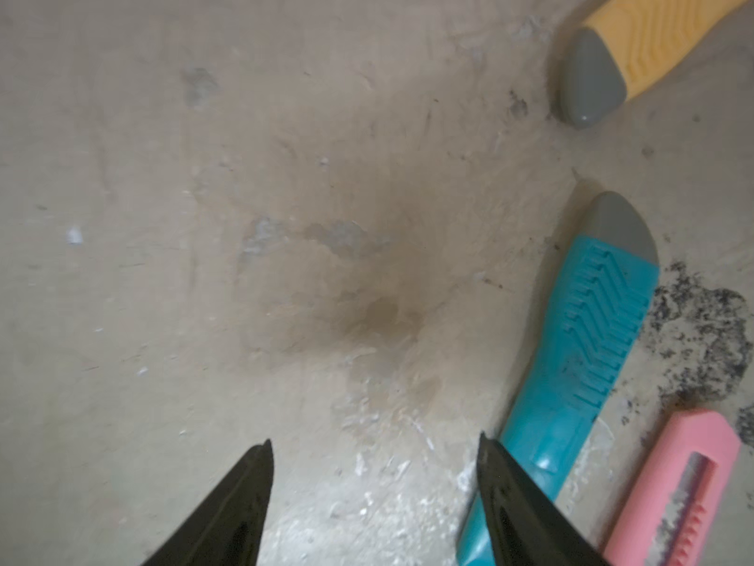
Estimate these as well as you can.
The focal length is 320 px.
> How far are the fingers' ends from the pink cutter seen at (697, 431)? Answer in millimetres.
~132 mm.
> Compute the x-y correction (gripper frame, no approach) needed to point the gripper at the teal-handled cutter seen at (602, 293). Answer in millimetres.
Right: 88 mm, then up: 29 mm.
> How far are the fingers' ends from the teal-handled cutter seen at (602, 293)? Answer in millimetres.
~104 mm.
